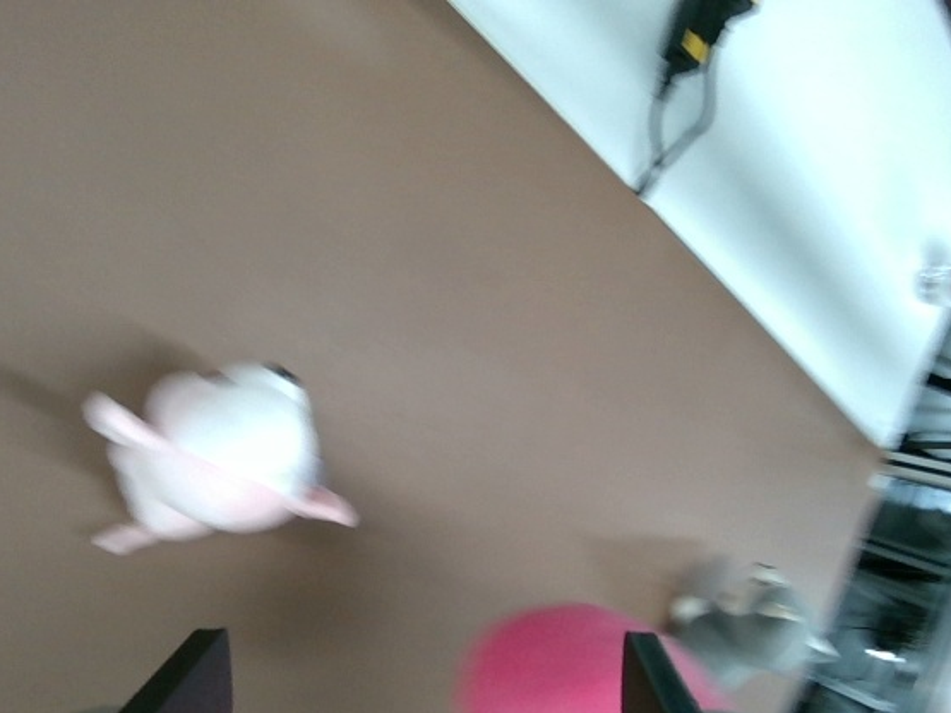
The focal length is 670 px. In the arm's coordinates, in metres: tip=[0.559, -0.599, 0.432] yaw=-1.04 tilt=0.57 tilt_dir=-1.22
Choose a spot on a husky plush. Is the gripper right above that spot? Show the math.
Husky plush: at (220, 453)
Going straight down, the gripper lands at: (205, 457)
Gap right in the picture ~ 0.008 m
Gap up in the picture ~ 0.001 m
Picture right, in the arm's axes = (cos(yaw), sin(yaw)) = (cos(-1.04), sin(-1.04)) = (0.506, -0.862)
Picture up, in the arm's axes = (-sin(yaw), cos(yaw)) = (0.862, 0.506)
Move = gap right * picture right + gap up * picture up = 0.008 * (0.506, -0.862) + 0.001 * (0.862, 0.506) = (0.005, -0.006) m
Target = tip + move = (0.559, -0.599) + (0.005, -0.006) = (0.564, -0.605) m
Distance to move = sqrt(0.005**2 + (-0.006)**2) = 0.008 m
Lined up (within 0.02 m)? 0.008 < 0.02, so yes
